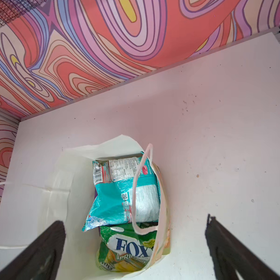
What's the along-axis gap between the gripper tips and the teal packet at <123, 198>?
About 15.5 cm along the axis.
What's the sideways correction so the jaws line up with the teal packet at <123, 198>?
That's 2.1 cm to the left.
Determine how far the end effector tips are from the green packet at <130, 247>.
I'd put it at 19.8 cm.
